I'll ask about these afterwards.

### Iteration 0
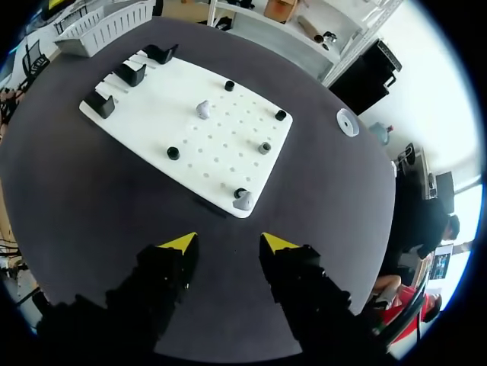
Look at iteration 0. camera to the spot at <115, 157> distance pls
15.2 centimeters
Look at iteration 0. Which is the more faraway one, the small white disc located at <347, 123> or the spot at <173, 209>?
The small white disc located at <347, 123>

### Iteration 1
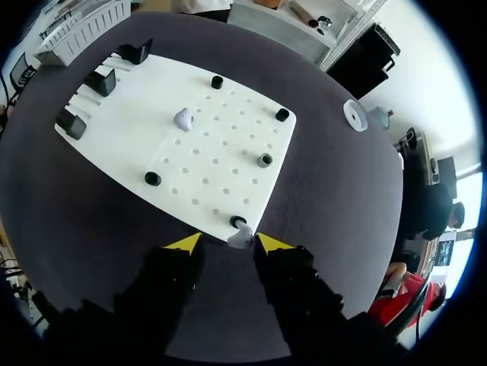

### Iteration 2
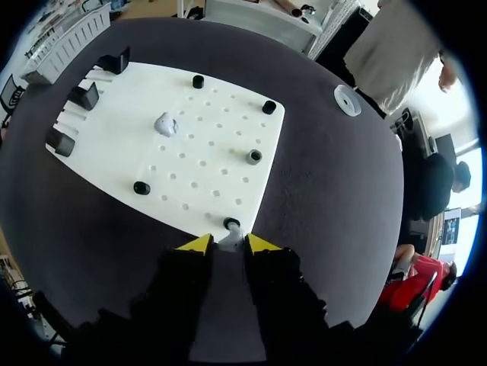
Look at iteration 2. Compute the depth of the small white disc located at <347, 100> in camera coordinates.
21.2 centimeters
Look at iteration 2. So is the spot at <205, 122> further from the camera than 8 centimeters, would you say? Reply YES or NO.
YES

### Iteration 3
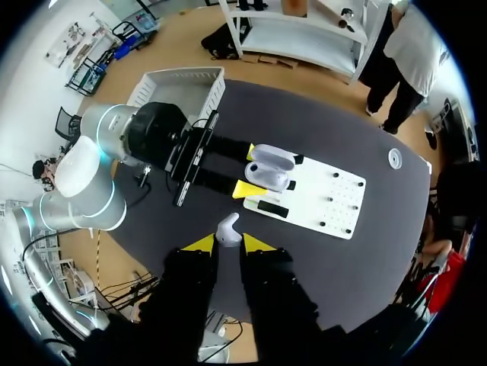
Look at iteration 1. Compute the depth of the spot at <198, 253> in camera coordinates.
9.3 centimeters
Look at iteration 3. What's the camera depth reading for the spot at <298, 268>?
32.9 centimeters
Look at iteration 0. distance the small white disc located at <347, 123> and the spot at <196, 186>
31.9 centimeters
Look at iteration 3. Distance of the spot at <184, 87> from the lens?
47.5 centimeters
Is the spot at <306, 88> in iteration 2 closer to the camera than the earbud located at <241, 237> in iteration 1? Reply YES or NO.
NO
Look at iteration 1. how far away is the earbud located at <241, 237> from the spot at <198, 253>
3.0 centimeters
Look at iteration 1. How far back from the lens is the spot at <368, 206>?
18.9 centimeters
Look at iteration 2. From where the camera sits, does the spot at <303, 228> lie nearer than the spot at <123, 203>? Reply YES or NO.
NO
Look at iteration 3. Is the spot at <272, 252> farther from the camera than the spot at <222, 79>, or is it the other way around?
The spot at <222, 79>
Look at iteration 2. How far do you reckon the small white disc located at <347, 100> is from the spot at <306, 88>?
9.9 centimeters
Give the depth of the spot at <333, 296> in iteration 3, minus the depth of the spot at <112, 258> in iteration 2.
17.9 centimeters
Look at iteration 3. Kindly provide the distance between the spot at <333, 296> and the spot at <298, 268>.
16.6 centimeters
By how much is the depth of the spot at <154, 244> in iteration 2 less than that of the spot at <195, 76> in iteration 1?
3.7 centimeters
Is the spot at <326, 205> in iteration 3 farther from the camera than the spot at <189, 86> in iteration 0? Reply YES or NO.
YES
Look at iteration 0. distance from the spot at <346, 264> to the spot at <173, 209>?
27.2 centimeters
